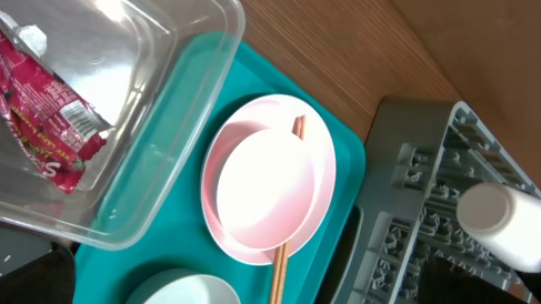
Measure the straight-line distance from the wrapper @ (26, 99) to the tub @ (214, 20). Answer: 14 centimetres
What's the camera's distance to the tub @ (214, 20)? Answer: 26 centimetres
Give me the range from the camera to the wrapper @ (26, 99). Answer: 23 centimetres
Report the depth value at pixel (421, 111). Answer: 49 centimetres
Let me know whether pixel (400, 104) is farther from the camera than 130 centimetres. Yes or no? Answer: no
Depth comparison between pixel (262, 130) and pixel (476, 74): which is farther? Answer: pixel (476, 74)
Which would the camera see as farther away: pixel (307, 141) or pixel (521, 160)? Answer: pixel (521, 160)
